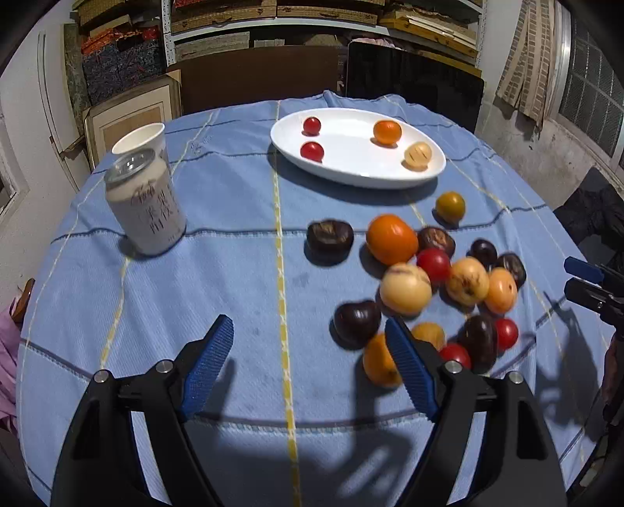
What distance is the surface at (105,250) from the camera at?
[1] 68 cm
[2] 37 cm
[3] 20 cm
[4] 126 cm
[3]
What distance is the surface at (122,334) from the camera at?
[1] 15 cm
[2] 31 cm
[1]
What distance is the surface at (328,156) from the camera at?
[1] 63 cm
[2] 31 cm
[2]
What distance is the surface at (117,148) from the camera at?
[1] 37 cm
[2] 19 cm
[2]
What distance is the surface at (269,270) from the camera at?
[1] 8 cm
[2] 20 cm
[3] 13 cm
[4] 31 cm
[2]
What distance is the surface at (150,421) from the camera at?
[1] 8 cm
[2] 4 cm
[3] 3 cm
[2]
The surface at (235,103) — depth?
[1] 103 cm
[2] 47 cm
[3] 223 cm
[1]
